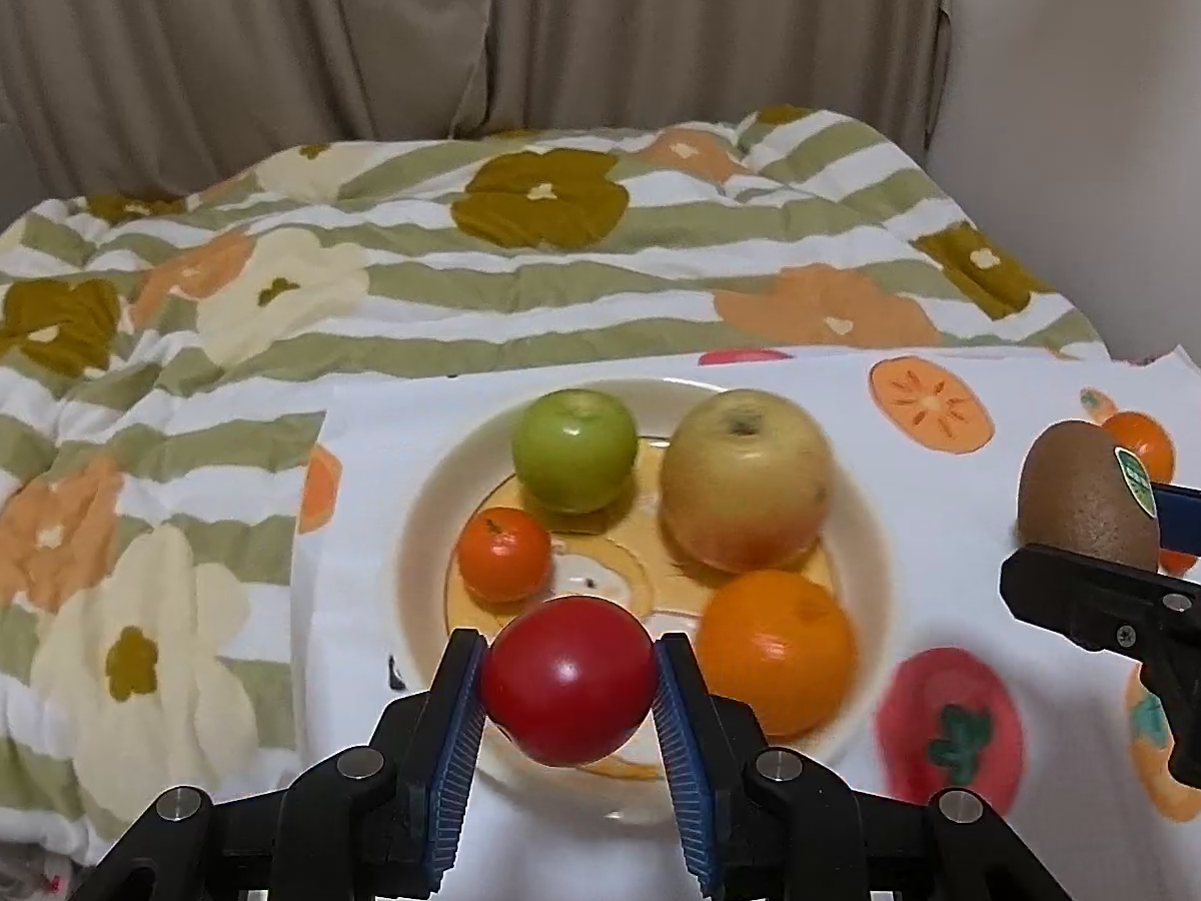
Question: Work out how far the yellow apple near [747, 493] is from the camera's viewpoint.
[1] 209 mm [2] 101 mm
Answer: 1

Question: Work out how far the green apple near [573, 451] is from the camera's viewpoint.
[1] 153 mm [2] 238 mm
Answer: 2

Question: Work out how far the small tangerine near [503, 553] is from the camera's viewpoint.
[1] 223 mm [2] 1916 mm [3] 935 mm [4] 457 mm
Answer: 1

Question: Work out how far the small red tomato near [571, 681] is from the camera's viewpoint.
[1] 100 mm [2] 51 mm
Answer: 1

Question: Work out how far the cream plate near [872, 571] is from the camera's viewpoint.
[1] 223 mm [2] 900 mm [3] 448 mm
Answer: 1

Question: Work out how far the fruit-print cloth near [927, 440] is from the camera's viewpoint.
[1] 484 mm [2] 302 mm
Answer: 2

